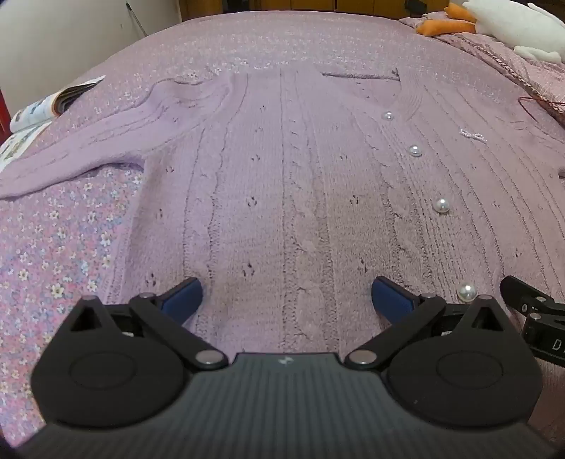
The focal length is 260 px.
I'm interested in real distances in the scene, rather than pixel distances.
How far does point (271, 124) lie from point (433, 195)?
15.8 cm

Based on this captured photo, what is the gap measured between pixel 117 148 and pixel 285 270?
0.231 meters

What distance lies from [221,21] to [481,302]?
117.9cm

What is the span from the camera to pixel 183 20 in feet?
8.025

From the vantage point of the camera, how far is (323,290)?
13.8 cm

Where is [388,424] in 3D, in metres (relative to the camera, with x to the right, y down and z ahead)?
(0.020, 0.040, 0.037)

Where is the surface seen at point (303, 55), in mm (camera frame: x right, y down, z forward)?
(31, -298, 409)

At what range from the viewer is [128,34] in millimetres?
1654

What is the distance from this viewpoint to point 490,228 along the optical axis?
16.2 centimetres

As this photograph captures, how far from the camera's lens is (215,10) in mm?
2133

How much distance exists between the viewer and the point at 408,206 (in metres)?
0.176

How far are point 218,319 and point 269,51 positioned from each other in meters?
0.486

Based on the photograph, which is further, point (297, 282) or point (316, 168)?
point (316, 168)

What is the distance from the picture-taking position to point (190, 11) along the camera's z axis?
7.492 feet

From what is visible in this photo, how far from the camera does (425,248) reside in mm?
154

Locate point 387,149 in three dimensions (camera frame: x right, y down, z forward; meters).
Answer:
(0.091, -0.064, 0.218)

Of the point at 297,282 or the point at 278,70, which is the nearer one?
the point at 297,282

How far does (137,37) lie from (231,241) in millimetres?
2820

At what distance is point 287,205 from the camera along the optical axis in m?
0.177

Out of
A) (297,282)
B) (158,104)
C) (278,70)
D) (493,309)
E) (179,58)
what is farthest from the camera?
(179,58)

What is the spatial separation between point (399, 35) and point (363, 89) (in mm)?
627

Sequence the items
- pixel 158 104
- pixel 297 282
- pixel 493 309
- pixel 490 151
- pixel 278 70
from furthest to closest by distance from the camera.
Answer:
pixel 278 70, pixel 158 104, pixel 490 151, pixel 297 282, pixel 493 309
